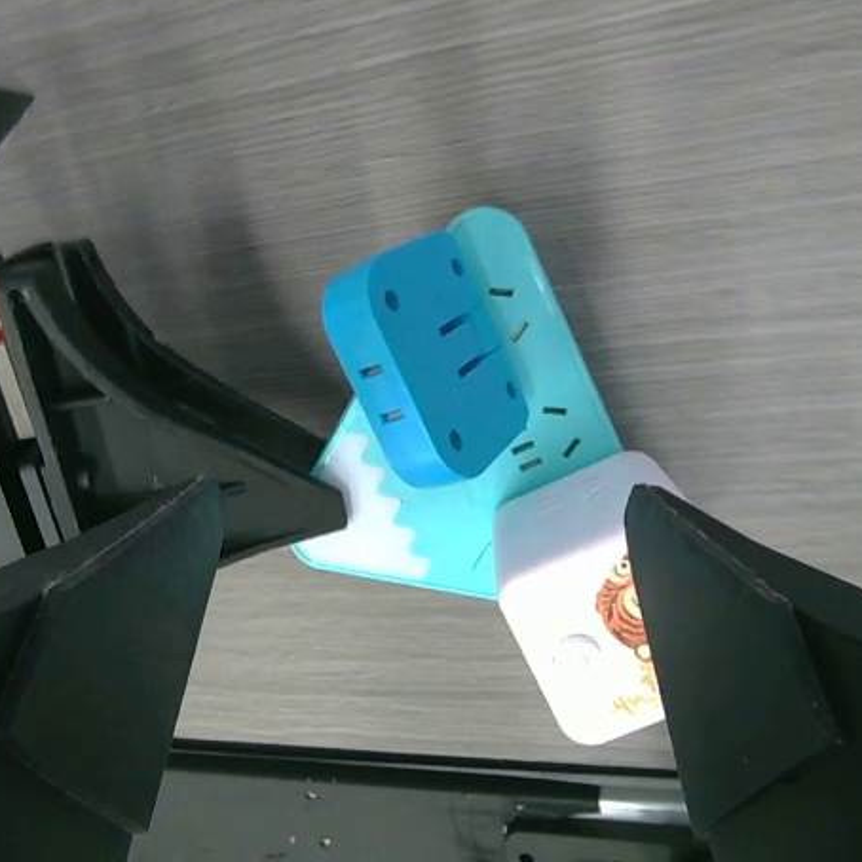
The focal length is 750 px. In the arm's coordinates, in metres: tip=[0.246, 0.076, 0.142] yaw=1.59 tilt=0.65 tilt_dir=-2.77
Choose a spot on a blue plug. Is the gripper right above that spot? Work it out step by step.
Blue plug: pixel (443, 369)
Where the gripper would land: (477, 417)
Offset right in the picture ≈ -0.009 m
Offset up in the picture ≈ 0.013 m
Picture right, in the arm's axes = (cos(yaw), sin(yaw)) = (cos(1.59), sin(1.59)) = (-0.019, 1.000)
Picture up, in the arm's axes = (-sin(yaw), cos(yaw)) = (-1.000, -0.019)
Move = offset right × picture right + offset up × picture up = -0.009 × (-0.019, 1.000) + 0.013 × (-1.000, -0.019) = (-0.013, -0.009) m
Goal = tip + move = (0.246, 0.076) + (-0.013, -0.009) = (0.233, 0.067) m
Length of the move = √((-0.013)² + (-0.009)²) = 0.016 m
Lined up (within 0.02 m)? 0.016 < 0.02, so yes
